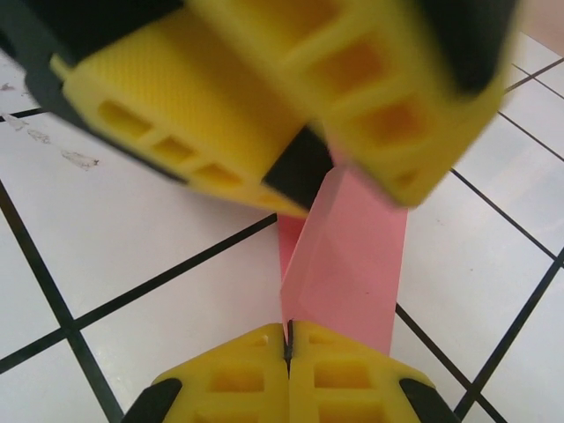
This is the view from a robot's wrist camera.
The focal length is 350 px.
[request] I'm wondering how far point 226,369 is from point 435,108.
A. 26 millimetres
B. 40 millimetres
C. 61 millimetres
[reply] C.
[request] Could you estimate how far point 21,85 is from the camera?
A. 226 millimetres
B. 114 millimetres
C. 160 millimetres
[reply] C.
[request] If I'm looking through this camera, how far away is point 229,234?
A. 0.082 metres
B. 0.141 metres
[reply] B.
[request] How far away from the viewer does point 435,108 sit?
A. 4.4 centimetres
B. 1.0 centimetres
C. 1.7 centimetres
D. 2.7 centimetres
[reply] A.
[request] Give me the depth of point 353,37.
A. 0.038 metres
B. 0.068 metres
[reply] A.
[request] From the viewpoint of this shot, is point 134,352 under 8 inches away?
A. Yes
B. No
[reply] A.
